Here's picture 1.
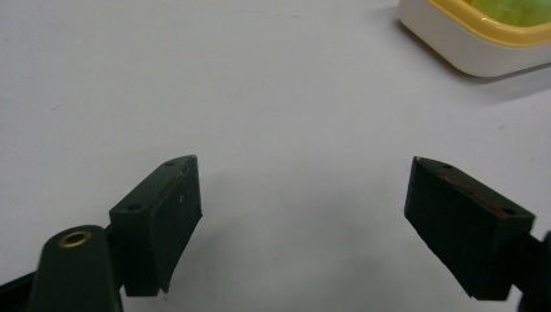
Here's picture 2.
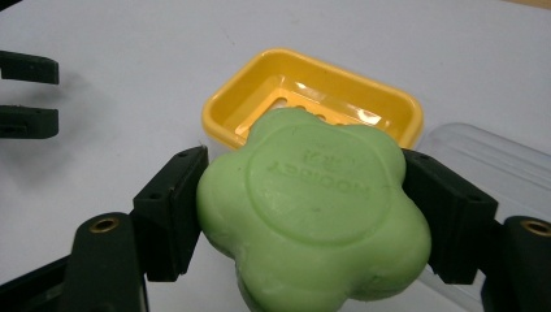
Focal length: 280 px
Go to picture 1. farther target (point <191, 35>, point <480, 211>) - point <191, 35>
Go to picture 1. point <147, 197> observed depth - 2.7 inches
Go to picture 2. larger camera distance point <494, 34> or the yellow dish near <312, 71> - point <494, 34>
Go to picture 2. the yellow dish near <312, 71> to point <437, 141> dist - 4.0 inches
